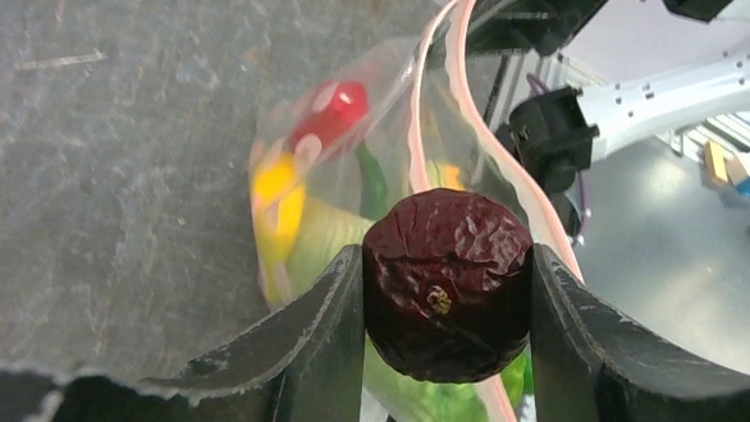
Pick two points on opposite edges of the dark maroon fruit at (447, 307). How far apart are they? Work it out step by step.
Physical span ≈ 4.8 cm
Edges: (447, 189), (447, 381)
Span in the image = 381 - 189 = 192 px
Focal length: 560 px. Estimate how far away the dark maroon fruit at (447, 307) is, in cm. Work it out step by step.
Distance from the camera = focal length × physical span / span in the image = 560 × 4.8 / 192 = 14.0 cm
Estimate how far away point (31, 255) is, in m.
0.404
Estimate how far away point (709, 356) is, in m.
0.655
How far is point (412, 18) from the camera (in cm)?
74.4
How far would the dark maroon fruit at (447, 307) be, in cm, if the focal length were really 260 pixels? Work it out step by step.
Distance from the camera = focal length × physical span / span in the image = 260 × 4.8 / 192 = 6.5 cm
